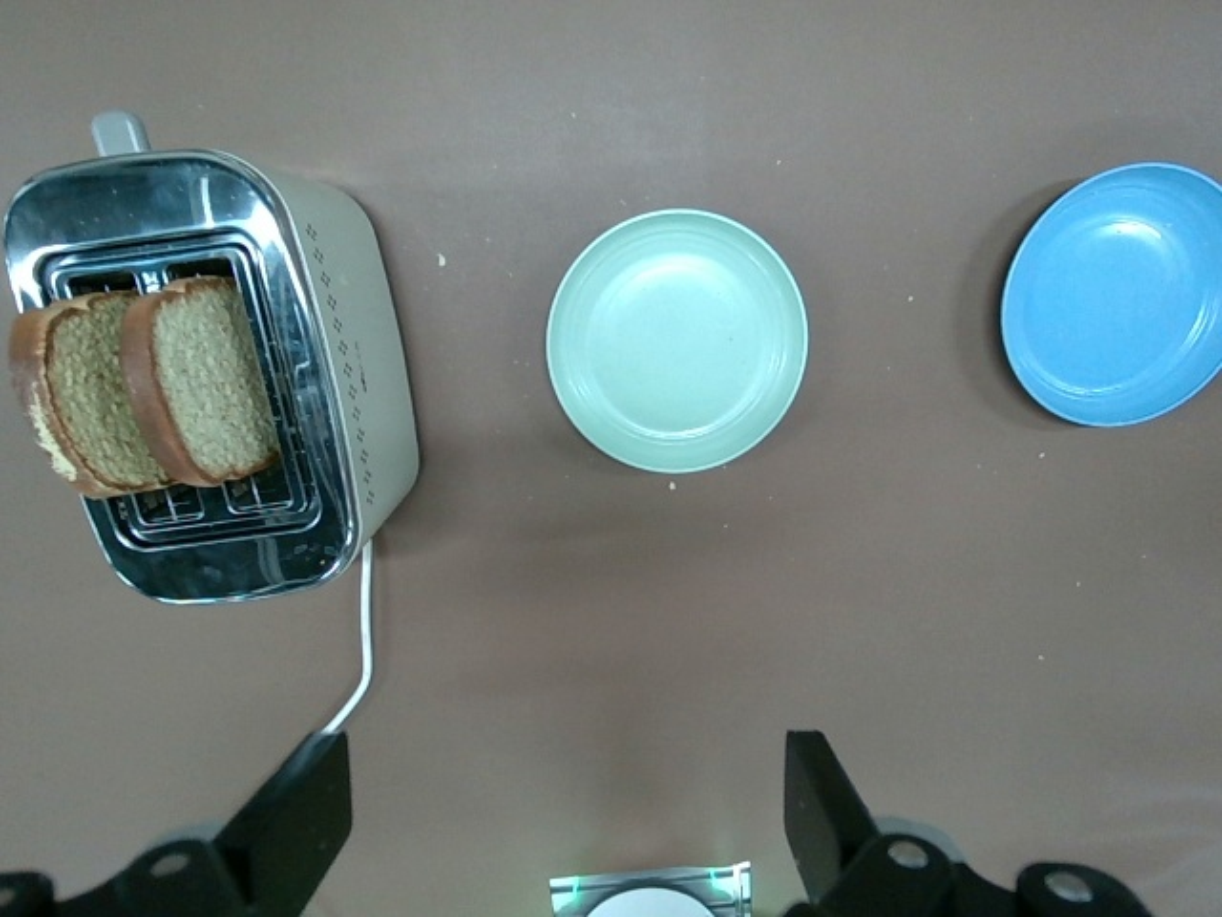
Input: Tell me the distance from the camera to the blue plate near (x=1114, y=287). A rough figure will do. Tell me briefly.
Output: It's roughly 573 mm from the lens.
Input: Does the toaster slice near (x=201, y=405) fit in 40 mm of space side to side?
Output: No.
Input: Need depth of the toaster slice near (x=201, y=405) from the camera. A rough figure will do. Tell me briefly.
Output: 379 mm or so.
Input: What would the toaster slice near (x=201, y=405) measure tip to tip? A rough figure will do. Tell me briefly.
Output: Around 105 mm long.
